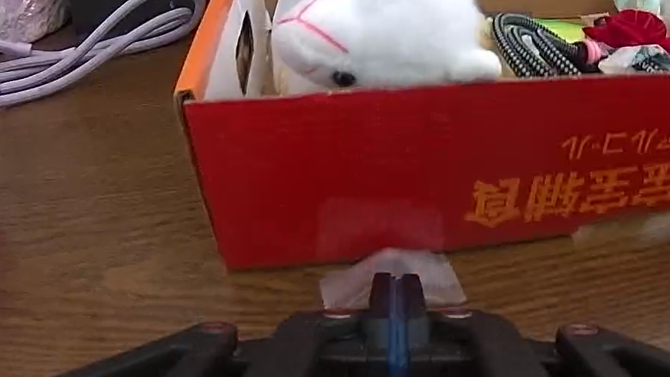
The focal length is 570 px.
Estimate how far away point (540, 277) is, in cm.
19.1
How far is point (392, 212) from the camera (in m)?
0.184
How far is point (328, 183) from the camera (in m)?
0.174
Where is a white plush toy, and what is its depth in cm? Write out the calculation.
Location: (388, 18)
Endpoints: (273, 27), (480, 12)
Size in pixels = √((480 - 273)² + (27 - 12)²) = 208 px
Physical size ≈ 6.1 cm
Distance from the camera = focal length · physical size / size in pixels = 570 · 6.1 / 208 = 16.7 cm
